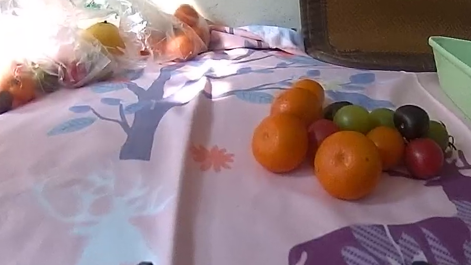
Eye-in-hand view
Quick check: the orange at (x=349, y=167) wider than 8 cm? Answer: no
